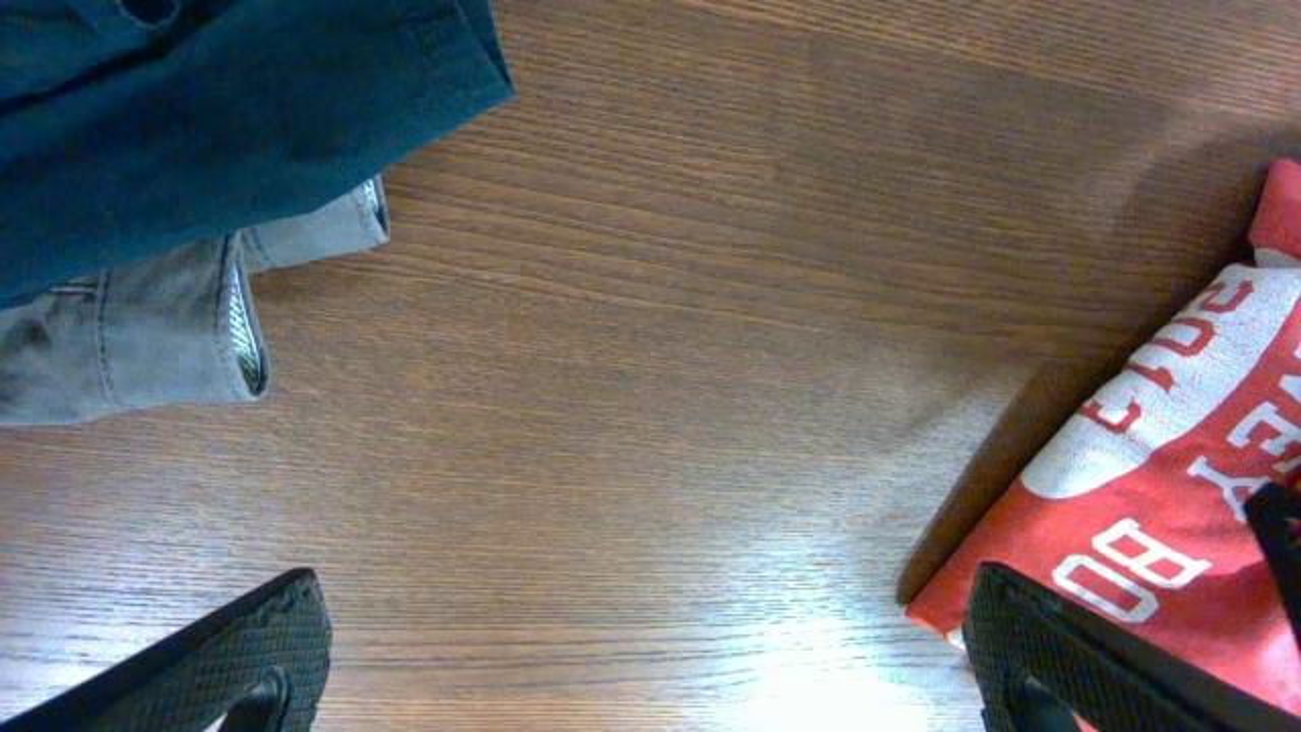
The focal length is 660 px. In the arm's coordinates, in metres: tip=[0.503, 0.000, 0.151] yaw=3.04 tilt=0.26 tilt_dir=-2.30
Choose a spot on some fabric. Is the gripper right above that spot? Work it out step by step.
Fabric: pixel (1119, 519)
Spot straight below the gripper: (583, 354)
Gap right in the image ~ 0.215 m
Gap up in the image ~ -0.068 m
Image right, in the arm's axes = (cos(yaw), sin(yaw)) = (cos(3.04), sin(3.04)) = (-0.995, 0.101)
Image up, in the arm's axes = (-sin(yaw), cos(yaw)) = (-0.101, -0.995)
Move = gap right * image right + gap up * image up = 0.215 * (-0.995, 0.101) + (-0.068) * (-0.101, -0.995) = (-0.207, 0.089) m
New position = tip + move = (0.503, 0.000) + (-0.207, 0.089) = (0.296, 0.089) m
Length of the move = sqrt((-0.207)**2 + 0.089**2) = 0.225 m
Lined up (within 0.02 m)? 0.225 >= 0.02, so no
